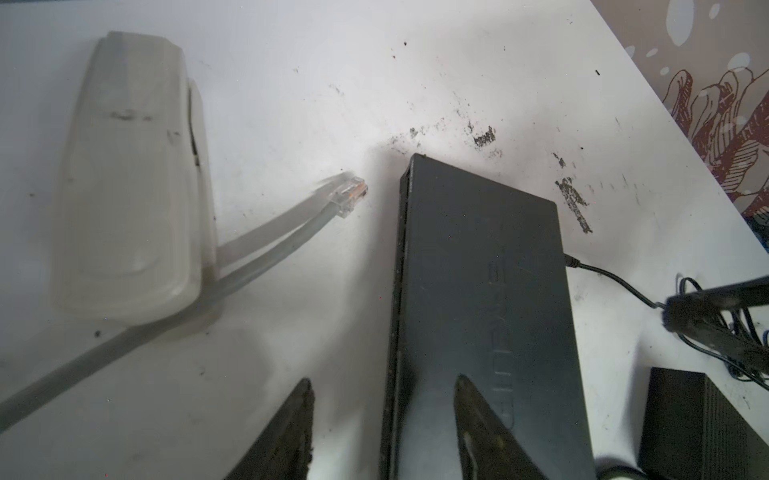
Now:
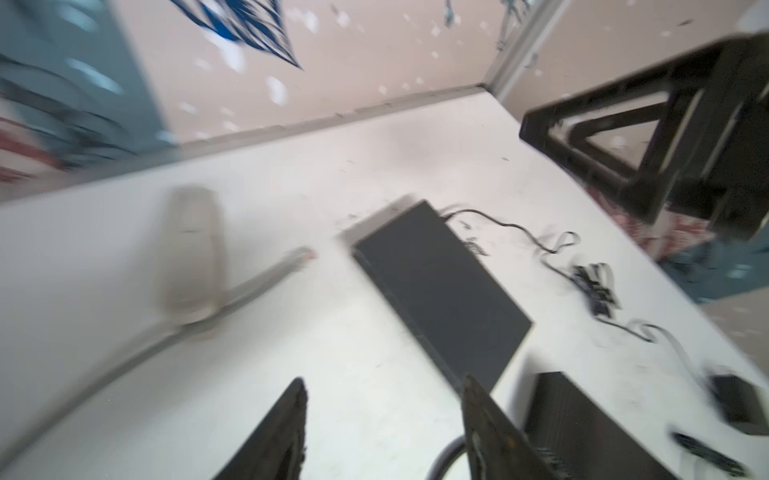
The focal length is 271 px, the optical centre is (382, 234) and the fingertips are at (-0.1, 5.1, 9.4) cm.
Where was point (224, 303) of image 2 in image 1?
[213, 273]
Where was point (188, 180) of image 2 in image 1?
[139, 26]
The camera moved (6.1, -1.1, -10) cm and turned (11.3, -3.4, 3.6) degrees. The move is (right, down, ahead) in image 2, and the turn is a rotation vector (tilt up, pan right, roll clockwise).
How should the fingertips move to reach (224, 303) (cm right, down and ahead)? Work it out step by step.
Match in image 1: (213, 273)
Lens distortion: small, but non-square pixels can throw off triangulation
Depth by eye ≈ 20.8 cm
Right of the camera ≈ -12.2 cm
Down from the camera ≈ 5.0 cm
Offset = (right, down, depth) - fingertips = (-12.2, 5.0, 20.8) - (-0.1, 5.1, 9.4) = (-12.1, -0.1, 11.4) cm
Is that point where the fingertips would close? no
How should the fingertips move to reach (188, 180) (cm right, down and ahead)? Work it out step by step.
Match in image 1: (139, 26)
Lens distortion: small
Without the rotation = (139, 26) rotated by (-11.3, 3.4, -3.6) degrees = (181, 120)
Disparity in y = 120 - 180 = -60 px
Pixels from centre = 120 - 234 = -114 px
Depth = (focal length * move down - pixels from centre * move ahead) / disparity = (271 * (-1.1) - (-114) * (-10)) / (-60) = (-298.1 - 1140) / (-60) = -1438.1 / (-60) = 24.0 cm
Right of the camera ≈ -17.3 cm
Down from the camera ≈ -4.5 cm
Offset = (right, down, depth) - fingertips = (-17.3, -4.5, 24.0) - (-0.1, 5.1, 9.4) = (-17.2, -9.6, 14.6) cm
Is that point where the fingertips would close? no
